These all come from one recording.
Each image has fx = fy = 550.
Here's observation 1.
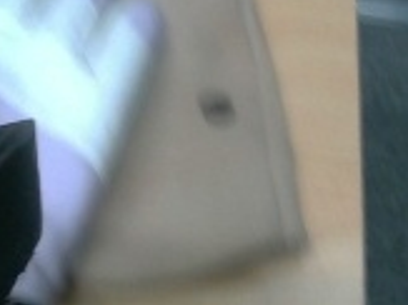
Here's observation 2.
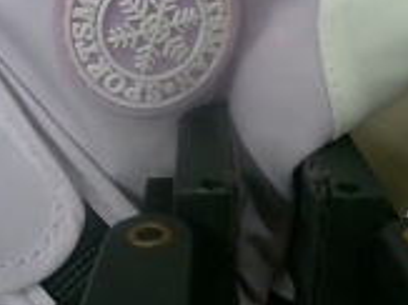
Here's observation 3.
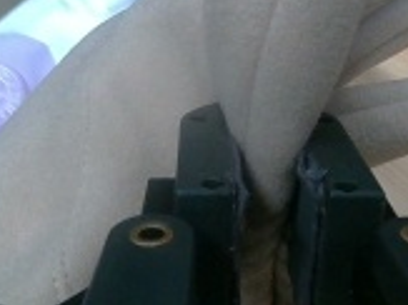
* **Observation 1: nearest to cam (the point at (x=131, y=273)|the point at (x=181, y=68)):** the point at (x=131, y=273)
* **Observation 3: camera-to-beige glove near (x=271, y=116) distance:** 3.5 inches
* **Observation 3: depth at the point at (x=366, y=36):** 4.3 inches
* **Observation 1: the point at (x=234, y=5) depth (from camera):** 11.1 inches
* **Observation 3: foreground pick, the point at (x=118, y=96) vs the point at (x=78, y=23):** the point at (x=118, y=96)
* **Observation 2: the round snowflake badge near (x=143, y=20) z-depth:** 3.1 inches
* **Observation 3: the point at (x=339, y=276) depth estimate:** 3.1 inches
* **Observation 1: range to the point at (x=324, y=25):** 11.3 inches
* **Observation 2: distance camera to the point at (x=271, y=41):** 3.2 inches
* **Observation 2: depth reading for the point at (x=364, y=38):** 3.1 inches
